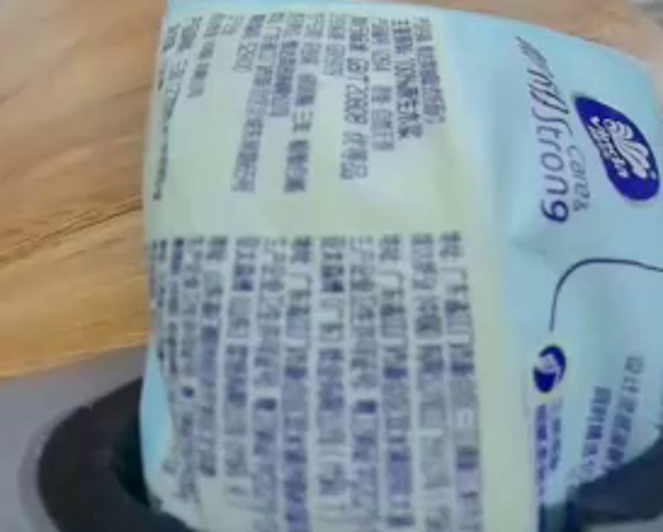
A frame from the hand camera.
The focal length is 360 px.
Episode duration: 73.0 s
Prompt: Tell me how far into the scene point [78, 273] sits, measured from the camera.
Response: ~9.2 inches

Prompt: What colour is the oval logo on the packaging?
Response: The oval logo is dark blue with white markings.

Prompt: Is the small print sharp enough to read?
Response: Mostly not, the small print is blurry and smeared.

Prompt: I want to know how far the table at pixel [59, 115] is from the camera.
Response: ~11.1 inches

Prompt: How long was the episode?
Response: 73.0 s

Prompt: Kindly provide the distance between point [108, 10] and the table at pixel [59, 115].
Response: ~5.6 inches

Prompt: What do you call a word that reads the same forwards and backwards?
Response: A palindrome

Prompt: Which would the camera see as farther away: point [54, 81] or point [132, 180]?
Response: point [54, 81]

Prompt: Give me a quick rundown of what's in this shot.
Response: A soft plastic packet covered in printed Chinese text is seen close up next to dark gripper parts, with a wood-grain surface behind it.

